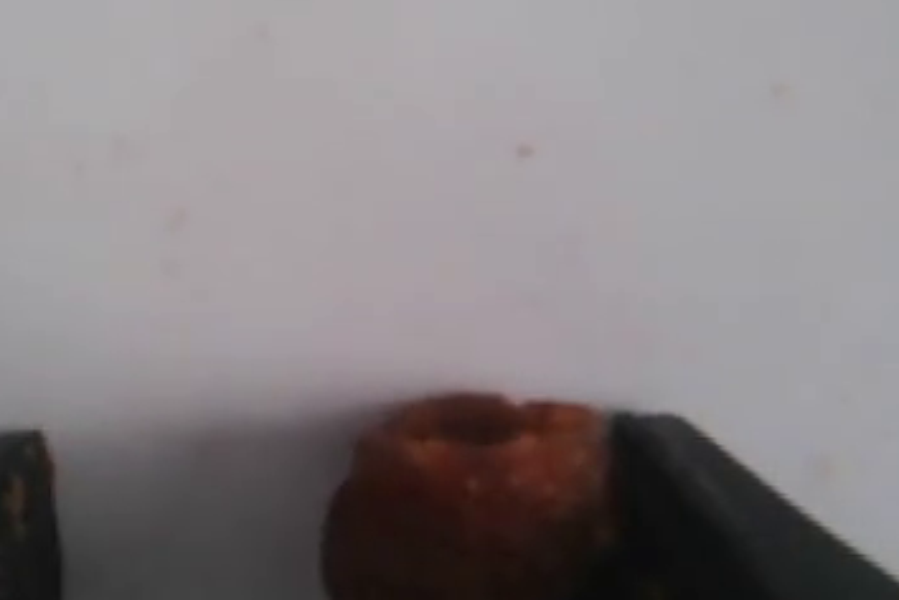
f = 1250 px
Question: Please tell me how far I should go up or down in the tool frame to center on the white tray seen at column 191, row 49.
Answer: 0.044 m up

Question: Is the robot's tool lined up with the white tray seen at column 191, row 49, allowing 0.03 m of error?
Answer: no

